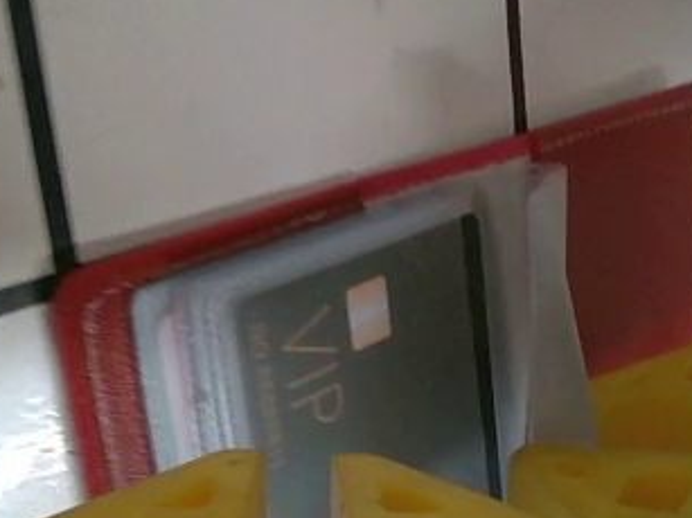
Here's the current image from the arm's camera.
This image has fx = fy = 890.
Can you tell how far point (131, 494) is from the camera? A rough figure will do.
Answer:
3 inches
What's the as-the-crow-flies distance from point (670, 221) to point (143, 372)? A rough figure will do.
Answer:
5 inches
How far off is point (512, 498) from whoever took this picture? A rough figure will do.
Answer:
6 inches
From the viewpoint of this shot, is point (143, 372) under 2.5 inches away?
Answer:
No
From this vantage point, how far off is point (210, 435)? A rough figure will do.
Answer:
5 inches
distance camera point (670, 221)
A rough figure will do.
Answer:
8 inches
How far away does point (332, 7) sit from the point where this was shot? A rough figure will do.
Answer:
6 inches
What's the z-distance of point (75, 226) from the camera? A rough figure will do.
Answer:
5 inches
